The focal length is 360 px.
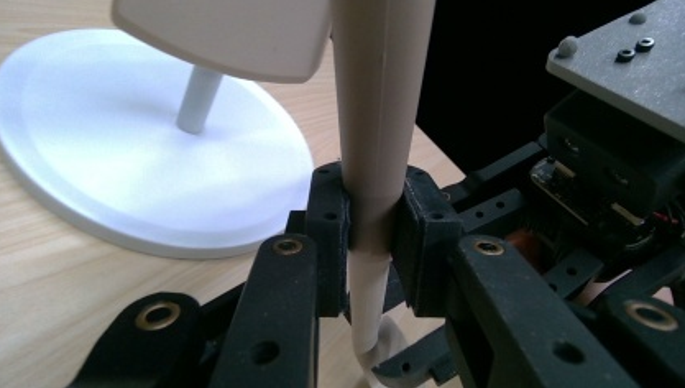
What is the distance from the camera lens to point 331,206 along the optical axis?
8.8 centimetres

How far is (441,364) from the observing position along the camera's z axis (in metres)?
0.135

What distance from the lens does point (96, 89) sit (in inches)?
9.19

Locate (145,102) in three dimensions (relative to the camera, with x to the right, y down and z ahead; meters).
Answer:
(-0.139, -0.064, 0.250)

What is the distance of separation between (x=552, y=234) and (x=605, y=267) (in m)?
0.027

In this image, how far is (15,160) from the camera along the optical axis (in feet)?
0.586

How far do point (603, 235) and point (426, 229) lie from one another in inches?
3.92

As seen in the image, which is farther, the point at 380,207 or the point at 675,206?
the point at 675,206

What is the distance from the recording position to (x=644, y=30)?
0.126 m

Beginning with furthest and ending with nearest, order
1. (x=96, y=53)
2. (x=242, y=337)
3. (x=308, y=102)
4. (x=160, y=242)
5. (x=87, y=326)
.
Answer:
(x=308, y=102)
(x=96, y=53)
(x=160, y=242)
(x=87, y=326)
(x=242, y=337)

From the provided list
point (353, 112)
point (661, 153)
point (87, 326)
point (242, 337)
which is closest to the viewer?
point (242, 337)

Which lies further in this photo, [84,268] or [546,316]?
[84,268]

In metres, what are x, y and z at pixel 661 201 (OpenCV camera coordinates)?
(0.114, 0.003, 0.126)

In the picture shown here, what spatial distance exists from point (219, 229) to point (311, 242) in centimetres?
15.9

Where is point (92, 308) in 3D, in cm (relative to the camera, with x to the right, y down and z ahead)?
(-11.7, 5.3, 16.5)

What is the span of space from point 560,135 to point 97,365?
16.2 centimetres

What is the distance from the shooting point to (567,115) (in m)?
0.138

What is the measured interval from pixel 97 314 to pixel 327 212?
14.6cm

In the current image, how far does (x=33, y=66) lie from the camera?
0.218 meters

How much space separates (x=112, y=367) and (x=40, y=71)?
249 mm

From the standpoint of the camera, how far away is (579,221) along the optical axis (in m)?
0.143

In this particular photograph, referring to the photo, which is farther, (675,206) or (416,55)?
(675,206)

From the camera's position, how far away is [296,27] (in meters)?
0.184
